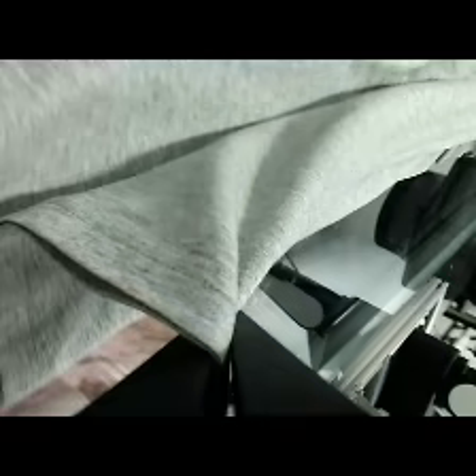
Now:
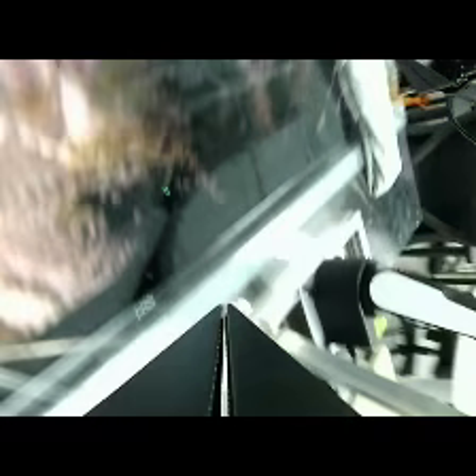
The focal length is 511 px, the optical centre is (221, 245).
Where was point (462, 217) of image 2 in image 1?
out of view
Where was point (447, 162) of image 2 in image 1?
out of view
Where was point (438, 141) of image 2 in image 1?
out of view
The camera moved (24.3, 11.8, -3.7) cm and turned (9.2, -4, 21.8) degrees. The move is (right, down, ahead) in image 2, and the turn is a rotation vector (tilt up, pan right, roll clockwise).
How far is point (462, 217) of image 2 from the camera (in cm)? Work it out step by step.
In image 1: out of view, so can't triangulate
Depth ≈ 155.5 cm
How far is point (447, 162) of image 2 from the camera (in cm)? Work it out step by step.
In image 1: out of view, so can't triangulate
Depth ≈ 160.5 cm
